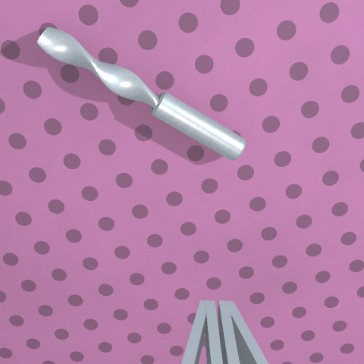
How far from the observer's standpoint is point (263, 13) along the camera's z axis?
15.6 cm

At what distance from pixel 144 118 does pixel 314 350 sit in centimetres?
13.7

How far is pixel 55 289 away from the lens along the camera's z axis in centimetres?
20.3

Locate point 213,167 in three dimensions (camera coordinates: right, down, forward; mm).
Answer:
(12, -6, 180)

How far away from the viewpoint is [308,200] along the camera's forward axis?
0.19 metres

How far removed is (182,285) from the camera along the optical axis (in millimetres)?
203

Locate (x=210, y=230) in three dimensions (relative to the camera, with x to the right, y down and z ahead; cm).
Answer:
(1.2, 2.0, 19.2)

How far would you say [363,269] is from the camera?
0.659ft

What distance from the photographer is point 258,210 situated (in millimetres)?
188

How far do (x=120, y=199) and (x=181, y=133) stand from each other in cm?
3.7

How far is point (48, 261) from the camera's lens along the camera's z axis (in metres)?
0.20

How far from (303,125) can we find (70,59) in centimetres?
8.6

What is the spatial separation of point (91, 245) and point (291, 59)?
0.351 feet

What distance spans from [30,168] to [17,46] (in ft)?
0.15

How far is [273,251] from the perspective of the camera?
0.20 m

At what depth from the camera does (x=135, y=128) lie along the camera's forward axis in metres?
0.17

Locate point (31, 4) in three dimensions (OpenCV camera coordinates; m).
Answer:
(-0.050, -0.059, 0.154)

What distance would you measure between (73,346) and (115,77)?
130 millimetres
